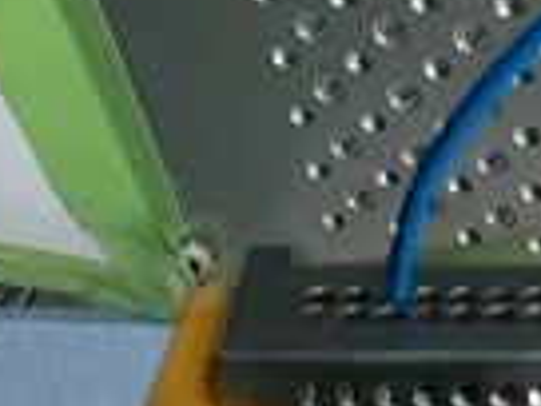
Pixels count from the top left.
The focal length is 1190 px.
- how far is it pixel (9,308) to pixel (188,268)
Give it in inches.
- Approximately 3.8 in.
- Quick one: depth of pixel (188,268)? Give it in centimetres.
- Approximately 39.3 cm.
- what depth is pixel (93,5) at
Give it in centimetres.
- Approximately 31.8 cm.
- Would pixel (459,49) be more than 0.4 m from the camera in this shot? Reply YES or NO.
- NO.
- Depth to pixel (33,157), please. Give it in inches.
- Approximately 15.1 in.
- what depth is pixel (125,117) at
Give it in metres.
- Approximately 0.348 m.
